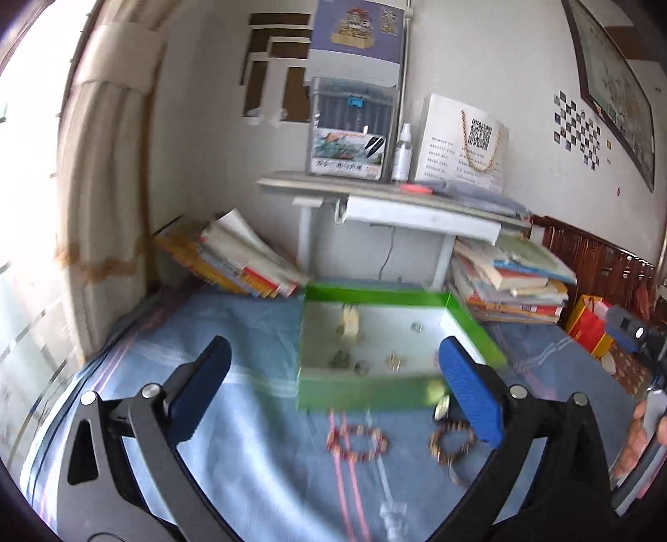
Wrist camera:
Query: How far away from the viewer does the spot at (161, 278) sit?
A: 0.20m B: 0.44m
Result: B
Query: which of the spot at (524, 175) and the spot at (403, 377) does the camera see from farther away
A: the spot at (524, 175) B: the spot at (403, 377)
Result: A
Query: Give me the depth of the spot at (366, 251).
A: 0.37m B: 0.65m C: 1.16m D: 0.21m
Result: B
